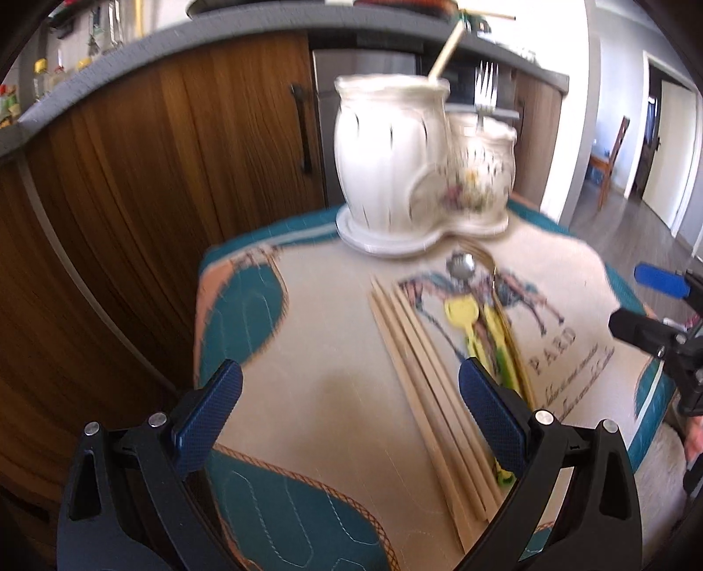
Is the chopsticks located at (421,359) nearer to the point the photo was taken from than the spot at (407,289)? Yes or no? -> Yes.
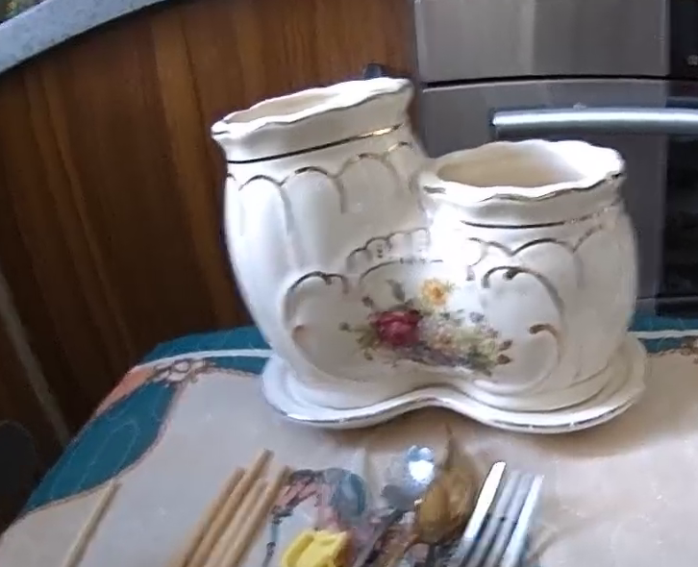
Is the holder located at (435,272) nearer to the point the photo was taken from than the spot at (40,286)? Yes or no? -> Yes.
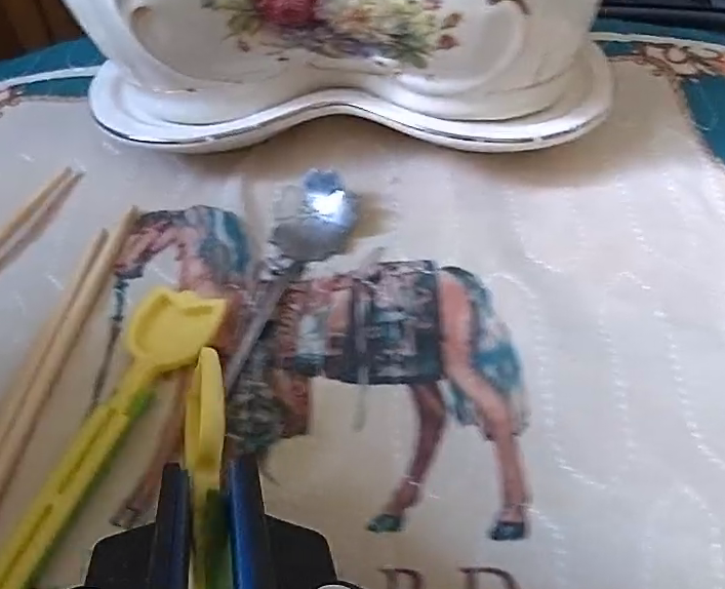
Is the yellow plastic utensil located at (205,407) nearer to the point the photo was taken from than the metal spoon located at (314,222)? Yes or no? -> Yes.
